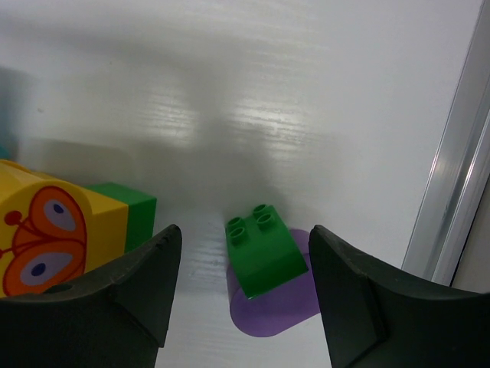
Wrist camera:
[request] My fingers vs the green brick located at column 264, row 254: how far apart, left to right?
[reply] 0.9 cm to the right.
